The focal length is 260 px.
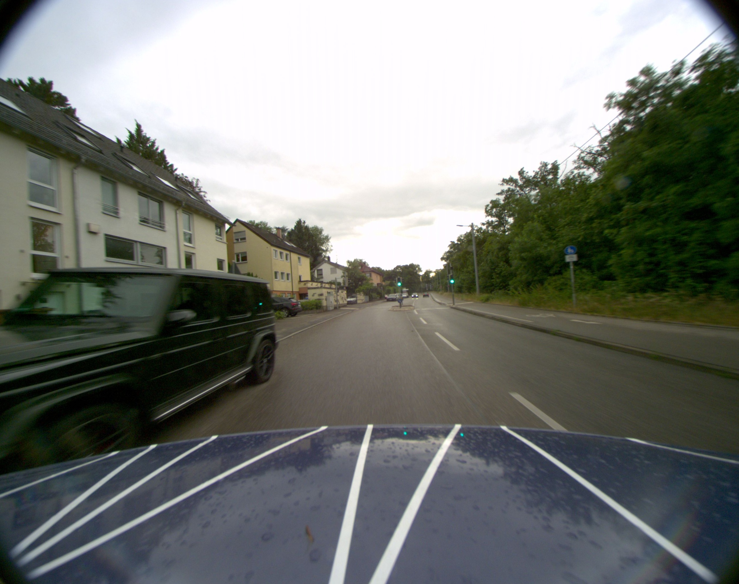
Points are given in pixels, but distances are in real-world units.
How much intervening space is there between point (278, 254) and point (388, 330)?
976 inches

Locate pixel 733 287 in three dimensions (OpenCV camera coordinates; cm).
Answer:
(1072, -23, 768)

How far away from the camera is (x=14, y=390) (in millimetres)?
1702

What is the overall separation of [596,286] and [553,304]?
2.53 m

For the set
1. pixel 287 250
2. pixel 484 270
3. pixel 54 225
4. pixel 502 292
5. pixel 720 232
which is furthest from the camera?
pixel 287 250

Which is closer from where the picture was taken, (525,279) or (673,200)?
(673,200)

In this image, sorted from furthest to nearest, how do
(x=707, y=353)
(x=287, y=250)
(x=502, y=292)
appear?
1. (x=287, y=250)
2. (x=502, y=292)
3. (x=707, y=353)

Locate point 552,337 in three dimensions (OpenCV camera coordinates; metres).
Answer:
(5.62, 1.32, 8.01)

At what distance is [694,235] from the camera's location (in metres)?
8.55

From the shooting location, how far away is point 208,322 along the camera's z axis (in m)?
3.42

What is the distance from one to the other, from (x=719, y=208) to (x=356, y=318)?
1588 centimetres

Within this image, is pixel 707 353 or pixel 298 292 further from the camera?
pixel 298 292

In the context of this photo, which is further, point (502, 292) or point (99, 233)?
point (502, 292)

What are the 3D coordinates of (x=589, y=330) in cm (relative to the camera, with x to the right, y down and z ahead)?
(695, 112, 827)

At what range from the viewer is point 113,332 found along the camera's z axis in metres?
2.54

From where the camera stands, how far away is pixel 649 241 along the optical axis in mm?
9540

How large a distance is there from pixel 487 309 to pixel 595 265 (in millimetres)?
6343

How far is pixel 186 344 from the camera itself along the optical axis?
9.70 ft

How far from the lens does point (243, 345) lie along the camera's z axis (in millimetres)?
4218

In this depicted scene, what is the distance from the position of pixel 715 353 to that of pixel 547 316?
23.5ft

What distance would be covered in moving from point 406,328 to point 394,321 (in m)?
3.35

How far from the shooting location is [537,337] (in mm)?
8524

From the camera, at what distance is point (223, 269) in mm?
20955
